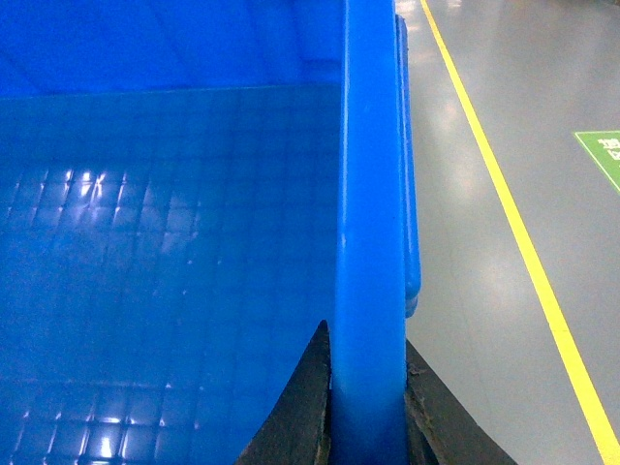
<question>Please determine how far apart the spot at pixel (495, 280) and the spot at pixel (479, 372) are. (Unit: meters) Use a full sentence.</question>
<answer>The estimated distance from the spot at pixel (479, 372) to the spot at pixel (495, 280) is 0.352 m.</answer>
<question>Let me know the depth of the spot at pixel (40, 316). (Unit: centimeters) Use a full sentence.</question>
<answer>From the lens, the spot at pixel (40, 316) is about 26.2 cm away.</answer>
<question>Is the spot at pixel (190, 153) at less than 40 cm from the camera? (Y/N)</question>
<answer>Y</answer>
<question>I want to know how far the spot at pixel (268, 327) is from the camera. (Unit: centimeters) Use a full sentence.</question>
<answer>The estimated depth of the spot at pixel (268, 327) from the camera is 24.3 cm.</answer>
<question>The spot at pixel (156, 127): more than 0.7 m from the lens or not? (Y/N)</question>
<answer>N</answer>
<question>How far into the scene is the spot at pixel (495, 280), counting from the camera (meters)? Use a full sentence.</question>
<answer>From the viewpoint of this photo, the spot at pixel (495, 280) is 1.359 m away.</answer>
